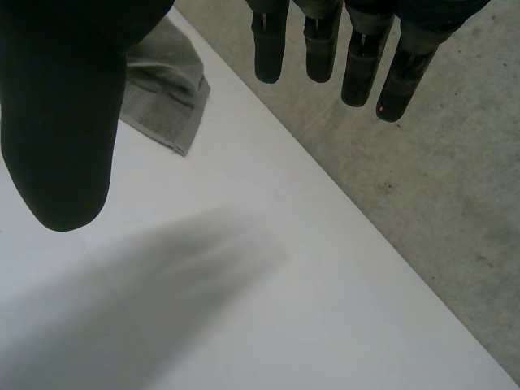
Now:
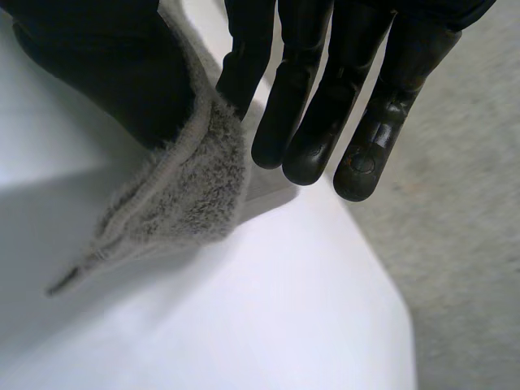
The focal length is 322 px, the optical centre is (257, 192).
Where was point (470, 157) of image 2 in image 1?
out of view
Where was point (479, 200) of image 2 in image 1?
out of view
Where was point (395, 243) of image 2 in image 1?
[491, 318]
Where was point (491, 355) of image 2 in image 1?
out of view
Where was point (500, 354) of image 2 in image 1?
out of view
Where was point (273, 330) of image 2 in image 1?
out of view
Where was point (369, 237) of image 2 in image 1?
[459, 313]
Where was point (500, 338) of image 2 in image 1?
out of view
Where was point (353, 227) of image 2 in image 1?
[439, 305]
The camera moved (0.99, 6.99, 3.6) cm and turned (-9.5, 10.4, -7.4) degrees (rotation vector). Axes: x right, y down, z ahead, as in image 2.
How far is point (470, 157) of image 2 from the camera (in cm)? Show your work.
Same point in image 1: out of view, so can't triangulate
Estimated depth ≈ 55.4 cm
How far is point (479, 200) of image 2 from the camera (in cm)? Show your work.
Same point in image 1: out of view, so can't triangulate
Estimated depth ≈ 56.4 cm
